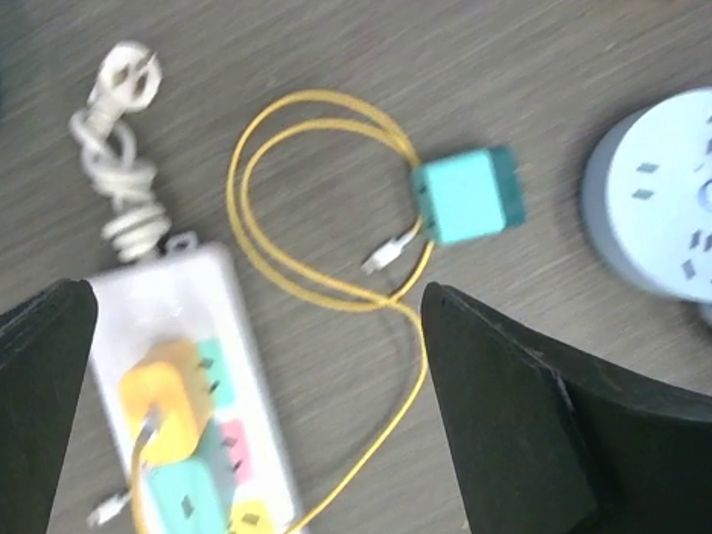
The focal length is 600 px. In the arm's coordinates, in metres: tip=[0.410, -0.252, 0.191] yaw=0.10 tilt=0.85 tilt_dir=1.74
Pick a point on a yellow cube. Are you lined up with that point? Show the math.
Yellow cube: at (166, 387)
Where the gripper would land if lowered straight down: (285, 245)
Offset right in the picture ≈ -0.048 m
Offset up in the picture ≈ -0.056 m
Picture right, in the arm's axes = (cos(yaw), sin(yaw)) = (cos(0.10), sin(0.10)) = (0.995, 0.100)
Picture up, in the arm's axes = (-sin(yaw), cos(yaw)) = (-0.100, 0.995)
Move = offset right * picture right + offset up * picture up = -0.048 * (0.995, 0.100) + (-0.056) * (-0.100, 0.995) = (-0.042, -0.061) m
Target = tip + move = (0.410, -0.252) + (-0.042, -0.061) = (0.368, -0.313) m
Distance to move = sqrt((-0.042)^2 + (-0.061)^2) = 0.074 m
Lined up (within 0.02 m)? 0.074 >= 0.02, so no
